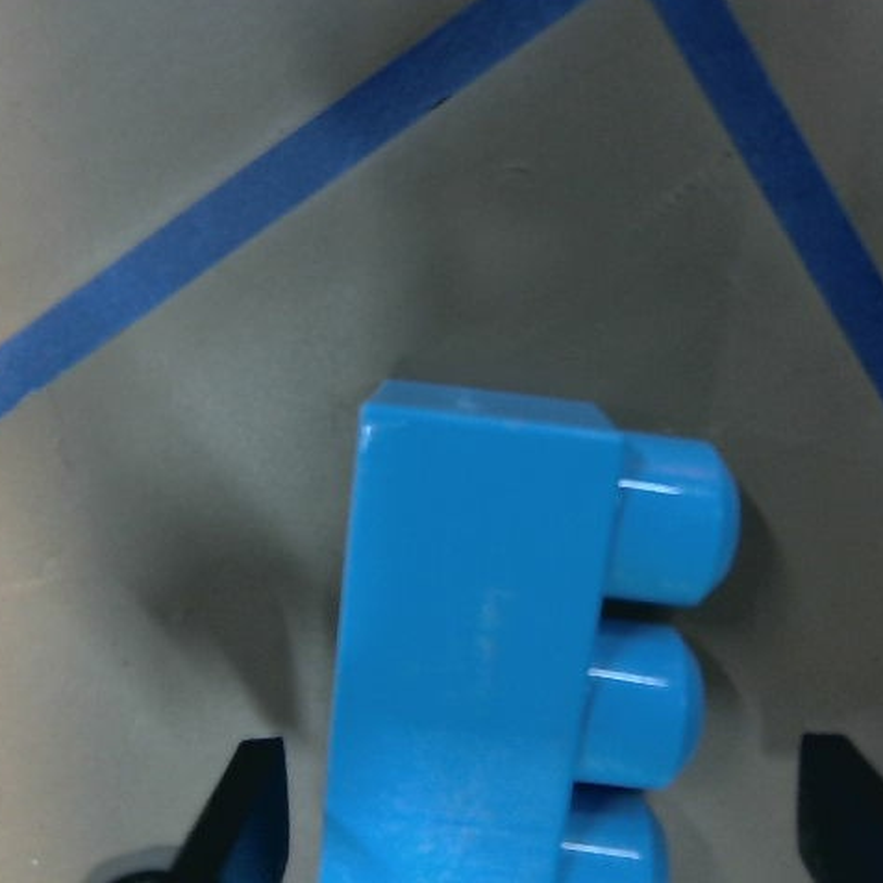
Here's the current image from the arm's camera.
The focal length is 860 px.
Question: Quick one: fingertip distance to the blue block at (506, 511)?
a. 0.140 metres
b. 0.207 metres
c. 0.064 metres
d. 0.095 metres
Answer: c

